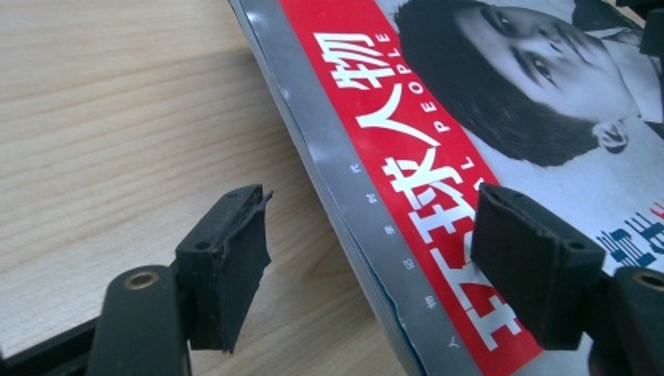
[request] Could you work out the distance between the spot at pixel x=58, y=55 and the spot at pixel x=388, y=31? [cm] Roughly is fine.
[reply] 16 centimetres
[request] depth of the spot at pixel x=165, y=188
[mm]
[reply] 152 millimetres
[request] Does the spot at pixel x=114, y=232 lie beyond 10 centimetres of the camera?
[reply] yes
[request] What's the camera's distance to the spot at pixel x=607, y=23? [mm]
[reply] 223 millimetres
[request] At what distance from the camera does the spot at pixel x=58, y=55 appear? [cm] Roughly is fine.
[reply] 17 centimetres
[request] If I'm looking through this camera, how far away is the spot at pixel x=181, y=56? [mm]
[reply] 191 millimetres
